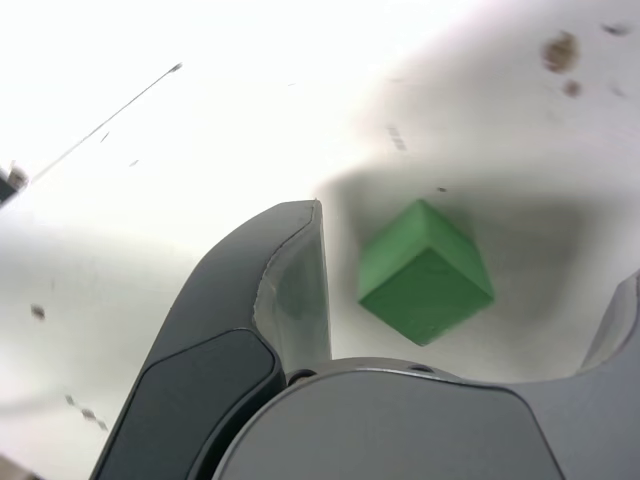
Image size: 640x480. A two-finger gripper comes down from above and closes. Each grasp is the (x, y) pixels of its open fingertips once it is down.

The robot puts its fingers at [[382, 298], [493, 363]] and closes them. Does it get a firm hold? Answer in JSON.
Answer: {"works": false, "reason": "finger_hits_object"}

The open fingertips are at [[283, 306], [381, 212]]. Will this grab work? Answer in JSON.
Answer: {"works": false, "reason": "finger_hits_object"}

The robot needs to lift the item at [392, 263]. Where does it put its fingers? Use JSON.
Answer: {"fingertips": [[358, 308], [497, 201]]}

